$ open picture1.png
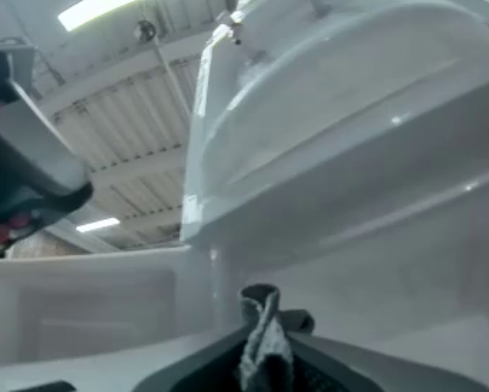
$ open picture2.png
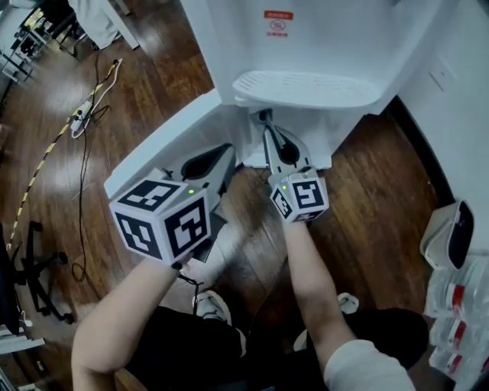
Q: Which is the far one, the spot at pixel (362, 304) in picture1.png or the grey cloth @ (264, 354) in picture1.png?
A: The spot at pixel (362, 304) in picture1.png
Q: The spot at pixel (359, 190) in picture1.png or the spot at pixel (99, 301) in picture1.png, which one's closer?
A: The spot at pixel (359, 190) in picture1.png
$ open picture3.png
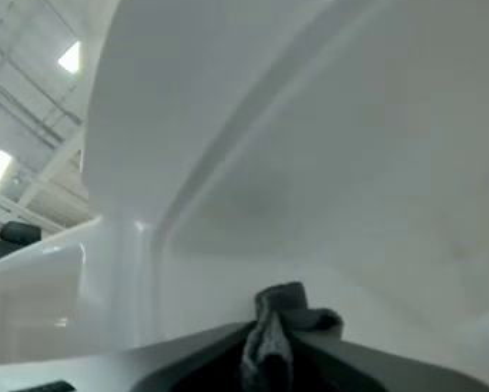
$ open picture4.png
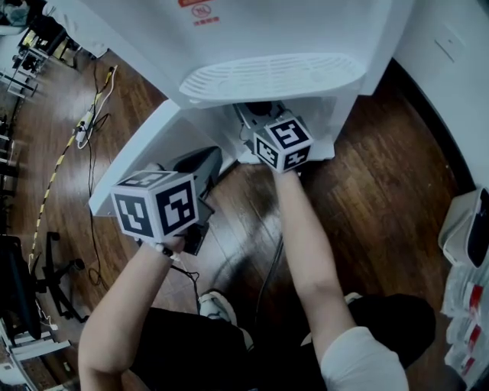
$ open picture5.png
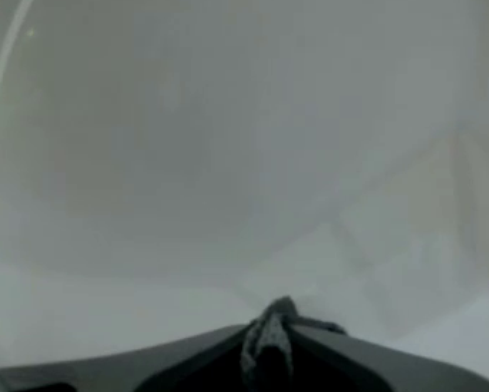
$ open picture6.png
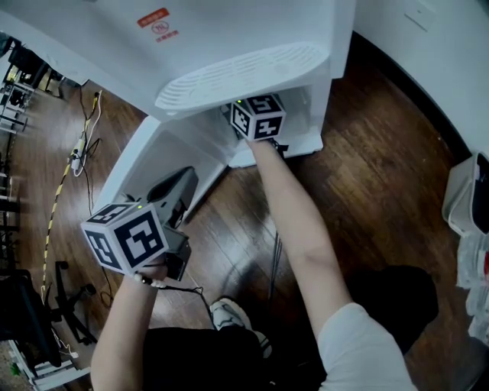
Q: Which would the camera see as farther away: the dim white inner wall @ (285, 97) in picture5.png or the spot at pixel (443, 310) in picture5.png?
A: The dim white inner wall @ (285, 97) in picture5.png
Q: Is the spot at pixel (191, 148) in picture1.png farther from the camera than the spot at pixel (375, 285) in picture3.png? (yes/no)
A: Yes
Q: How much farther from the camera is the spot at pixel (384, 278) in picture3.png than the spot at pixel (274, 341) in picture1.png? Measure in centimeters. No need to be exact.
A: 6 cm
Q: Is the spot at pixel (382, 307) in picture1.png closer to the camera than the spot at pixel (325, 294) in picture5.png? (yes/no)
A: No
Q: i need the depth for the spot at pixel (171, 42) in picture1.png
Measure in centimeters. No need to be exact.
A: 178 cm
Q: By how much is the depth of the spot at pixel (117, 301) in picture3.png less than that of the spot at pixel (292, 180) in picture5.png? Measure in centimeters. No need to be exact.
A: 3 cm
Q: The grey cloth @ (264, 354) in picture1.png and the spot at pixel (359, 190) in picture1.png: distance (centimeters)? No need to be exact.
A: 10 cm
